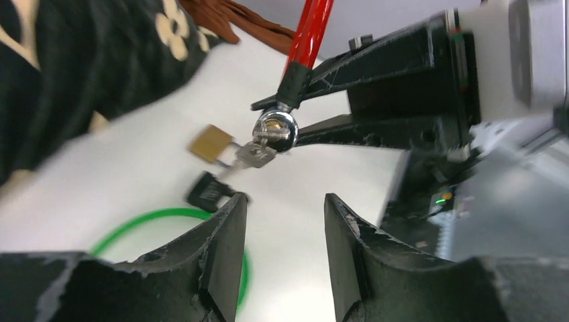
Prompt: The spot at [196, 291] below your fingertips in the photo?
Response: Yes.

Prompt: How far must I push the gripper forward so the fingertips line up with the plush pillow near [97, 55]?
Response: Roughly 0.294 metres.

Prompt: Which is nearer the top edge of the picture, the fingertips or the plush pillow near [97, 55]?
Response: The plush pillow near [97, 55] is nearer the top of the picture than the fingertips.

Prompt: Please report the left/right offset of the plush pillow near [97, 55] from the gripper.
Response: Close to 0.265 metres to the left.

